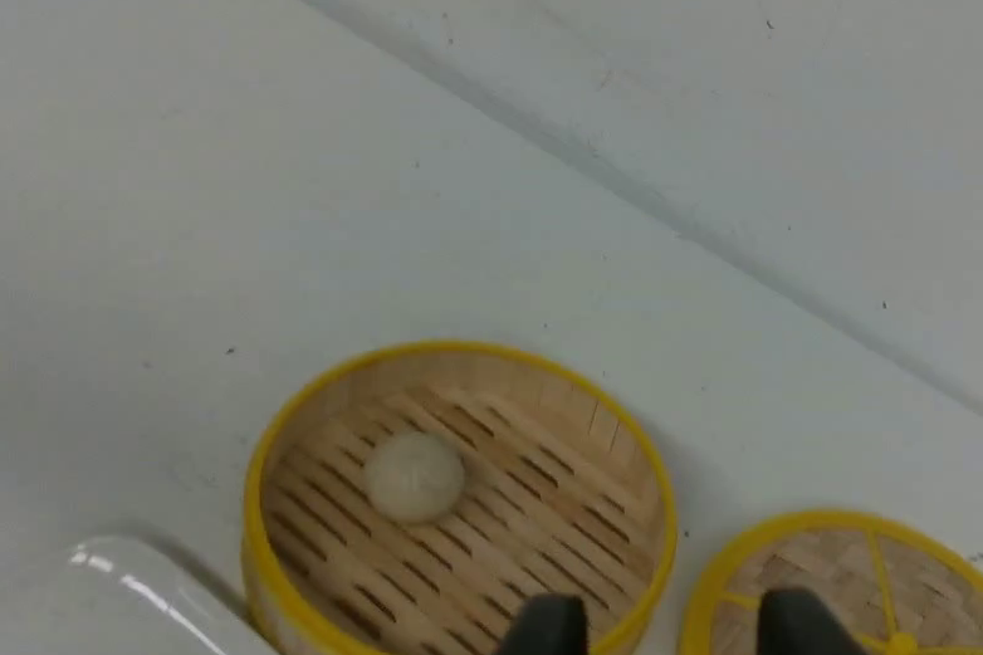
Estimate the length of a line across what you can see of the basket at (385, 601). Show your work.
Actual span ≈ 22.7 cm
Opposite edges: (245, 587), (665, 471)
Apparent span = sqrt((665 - 245)^2 + (587 - 471)^2) = 436 px
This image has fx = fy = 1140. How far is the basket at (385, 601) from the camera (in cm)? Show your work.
Depth = focal length * actual span / apparent span = 1140 * 22.7 / 436 = 59.4 cm
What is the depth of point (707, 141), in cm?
84.4
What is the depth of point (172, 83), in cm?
88.1
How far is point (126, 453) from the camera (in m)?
0.643
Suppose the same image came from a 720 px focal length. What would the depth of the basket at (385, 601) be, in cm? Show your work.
Depth = focal length * actual span / apparent span = 720 * 22.7 / 436 = 37.5 cm
